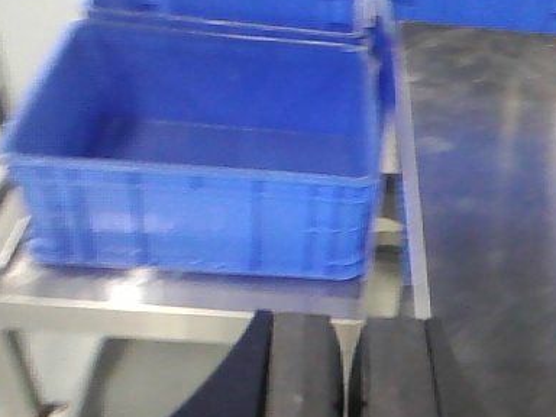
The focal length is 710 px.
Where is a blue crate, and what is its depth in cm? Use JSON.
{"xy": [181, 151], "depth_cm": 106.2}
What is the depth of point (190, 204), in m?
0.820
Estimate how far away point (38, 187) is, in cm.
79.3
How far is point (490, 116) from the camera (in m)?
0.494
